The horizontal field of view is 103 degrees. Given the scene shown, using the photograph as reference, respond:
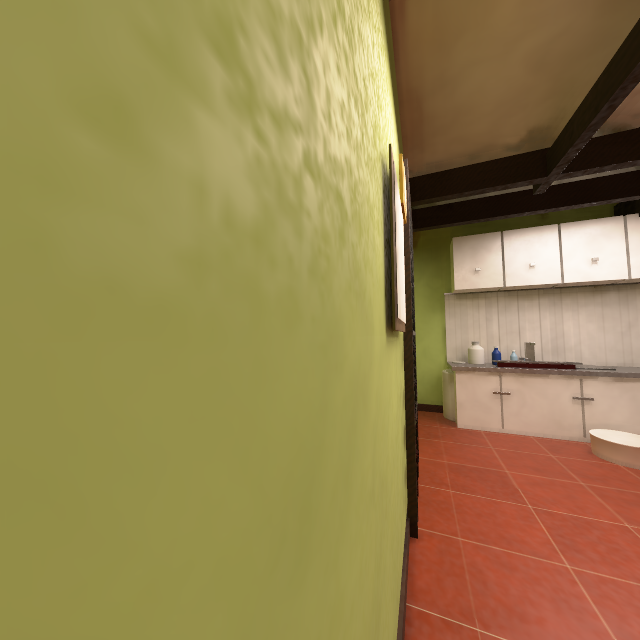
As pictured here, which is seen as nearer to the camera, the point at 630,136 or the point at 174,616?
the point at 174,616

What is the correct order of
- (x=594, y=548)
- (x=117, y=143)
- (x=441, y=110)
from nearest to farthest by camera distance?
(x=117, y=143)
(x=594, y=548)
(x=441, y=110)

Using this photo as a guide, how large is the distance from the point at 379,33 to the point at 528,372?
12.741 ft

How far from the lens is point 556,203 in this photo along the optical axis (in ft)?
10.672

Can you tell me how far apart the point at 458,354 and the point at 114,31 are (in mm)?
4898

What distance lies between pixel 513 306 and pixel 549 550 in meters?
3.415

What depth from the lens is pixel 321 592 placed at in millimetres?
314

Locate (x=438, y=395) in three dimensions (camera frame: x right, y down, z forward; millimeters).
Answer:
(2063, 1315, 4423)

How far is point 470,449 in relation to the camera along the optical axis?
2962 millimetres

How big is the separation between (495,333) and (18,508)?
5.005m

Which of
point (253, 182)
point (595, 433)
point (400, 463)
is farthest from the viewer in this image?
point (595, 433)

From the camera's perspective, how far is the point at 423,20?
63.96 inches

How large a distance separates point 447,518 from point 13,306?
98.58 inches

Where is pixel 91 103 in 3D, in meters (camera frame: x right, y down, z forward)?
(-0.094, -0.089, 0.104)

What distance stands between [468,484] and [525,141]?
344.6 cm

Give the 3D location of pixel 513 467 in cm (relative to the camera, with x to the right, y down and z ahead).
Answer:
(194.6, 148.3, 255.5)

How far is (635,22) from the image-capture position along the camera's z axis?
1.640m

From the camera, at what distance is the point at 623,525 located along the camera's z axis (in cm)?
177.2

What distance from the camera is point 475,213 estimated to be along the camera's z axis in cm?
358.4

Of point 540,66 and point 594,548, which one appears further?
point 540,66

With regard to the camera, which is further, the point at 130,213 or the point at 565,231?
the point at 565,231

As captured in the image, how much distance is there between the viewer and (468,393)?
11.909ft

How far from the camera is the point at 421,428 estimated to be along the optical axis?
3.638 metres
